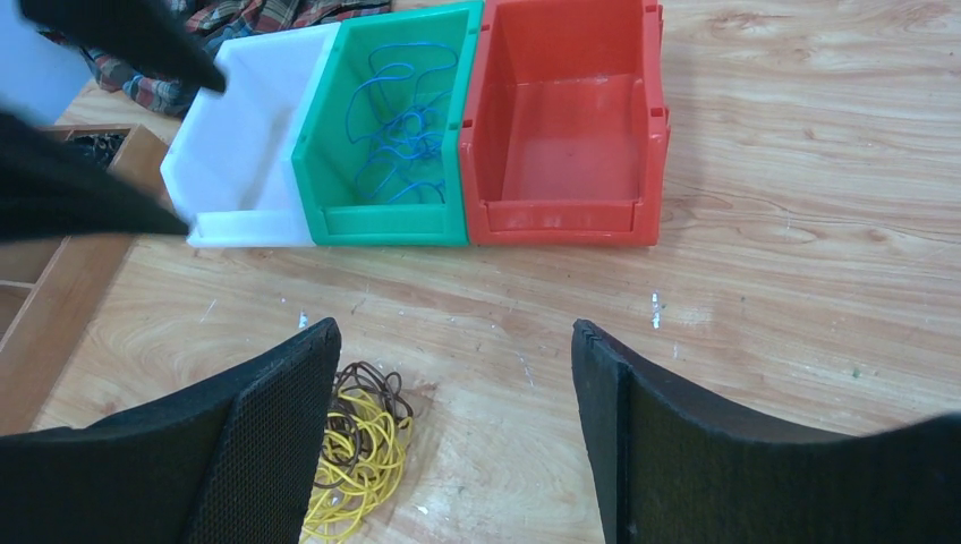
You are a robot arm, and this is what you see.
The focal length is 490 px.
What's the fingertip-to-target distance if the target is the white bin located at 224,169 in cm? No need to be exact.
approx. 36cm

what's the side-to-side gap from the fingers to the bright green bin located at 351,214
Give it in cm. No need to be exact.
8cm left

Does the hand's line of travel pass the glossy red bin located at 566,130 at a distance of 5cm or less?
no

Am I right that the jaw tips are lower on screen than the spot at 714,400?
no

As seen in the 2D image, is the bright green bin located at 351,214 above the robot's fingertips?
yes

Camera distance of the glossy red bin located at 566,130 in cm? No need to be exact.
approx. 38cm

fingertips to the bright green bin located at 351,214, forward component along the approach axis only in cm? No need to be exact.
approx. 17cm

